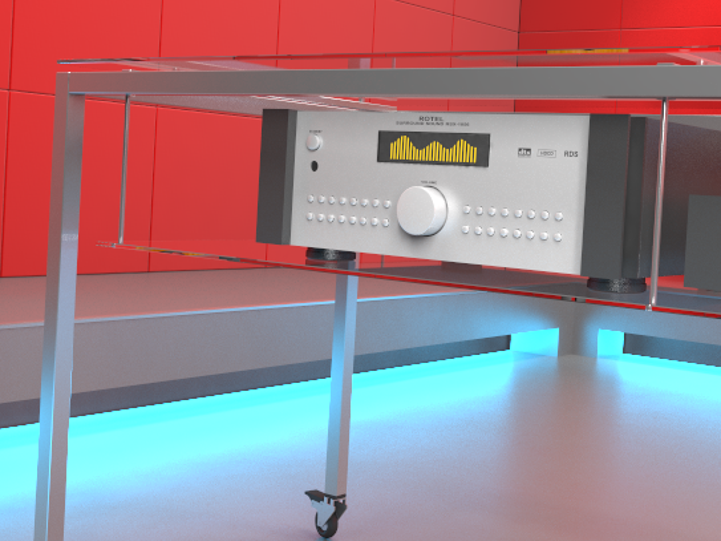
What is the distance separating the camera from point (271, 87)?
120cm

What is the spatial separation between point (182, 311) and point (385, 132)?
5.22 feet

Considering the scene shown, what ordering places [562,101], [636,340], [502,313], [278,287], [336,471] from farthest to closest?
[636,340] → [502,313] → [278,287] → [336,471] → [562,101]

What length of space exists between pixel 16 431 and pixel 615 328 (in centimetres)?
212

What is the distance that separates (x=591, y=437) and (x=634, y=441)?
0.10 meters

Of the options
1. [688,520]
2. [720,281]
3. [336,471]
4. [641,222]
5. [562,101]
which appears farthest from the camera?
[688,520]

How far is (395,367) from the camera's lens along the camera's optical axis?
11.9 ft

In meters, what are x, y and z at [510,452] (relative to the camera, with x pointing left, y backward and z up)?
(-0.32, -2.54, -0.39)

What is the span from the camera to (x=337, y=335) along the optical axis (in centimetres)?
185

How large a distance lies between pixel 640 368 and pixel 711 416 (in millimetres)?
782

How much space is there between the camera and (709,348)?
13.0 ft

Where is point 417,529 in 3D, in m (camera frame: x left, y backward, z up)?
(-0.10, -1.96, -0.42)

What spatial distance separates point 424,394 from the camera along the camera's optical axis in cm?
319

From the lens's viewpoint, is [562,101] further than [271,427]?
No

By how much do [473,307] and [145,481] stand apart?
5.20 feet

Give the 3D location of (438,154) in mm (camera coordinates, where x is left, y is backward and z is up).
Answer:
(-75, -1123, 111)

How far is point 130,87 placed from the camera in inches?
52.7

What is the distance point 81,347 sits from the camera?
2482 mm

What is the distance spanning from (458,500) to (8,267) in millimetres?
1642

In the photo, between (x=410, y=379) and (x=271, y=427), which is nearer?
(x=271, y=427)

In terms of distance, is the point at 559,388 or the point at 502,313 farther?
the point at 502,313

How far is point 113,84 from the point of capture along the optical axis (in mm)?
1358

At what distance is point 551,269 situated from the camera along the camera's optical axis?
3.44 feet
